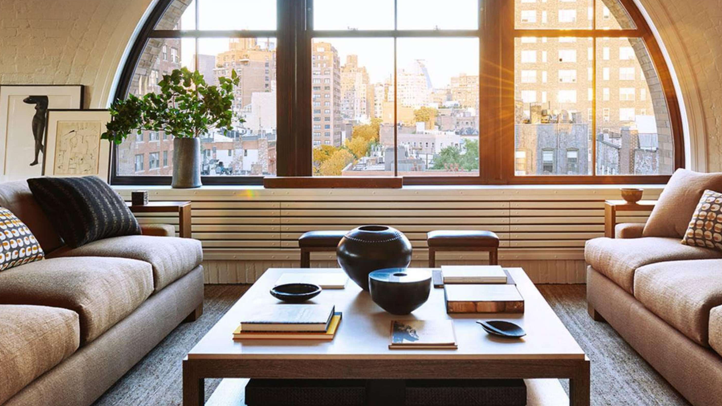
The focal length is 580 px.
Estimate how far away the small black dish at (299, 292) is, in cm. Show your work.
Edge pixels: (269, 290), (322, 290)
Physical span ≈ 22.1 cm
Span in the image = 322 − 269 = 53 px
Distance = focal length × physical span / span in the image = 580 × 22.1 / 53 = 241.8 cm
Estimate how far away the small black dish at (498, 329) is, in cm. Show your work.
Edge pixels: (476, 322), (525, 332)
Physical span ≈ 18.0 cm
Span in the image = √((525 − 476)² + (332 − 322)²) = 50 px
Distance = focal length × physical span / span in the image = 580 × 18.0 / 50 = 208.8 cm
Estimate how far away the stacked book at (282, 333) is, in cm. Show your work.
Edge pixels: (233, 337), (342, 318)
Physical span ≈ 38.9 cm
Span in the image = √((342 − 233)² + (337 − 318)²) = 111 px
Distance = focal length × physical span / span in the image = 580 × 38.9 / 111 = 203.3 cm
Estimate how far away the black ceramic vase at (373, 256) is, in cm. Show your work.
Edge pixels: (342, 270), (402, 233)
Physical span ≈ 29.8 cm
Span in the image = √((402 − 342)² + (270 − 233)²) = 70 px
Distance = focal length × physical span / span in the image = 580 × 29.8 / 70 = 246.9 cm
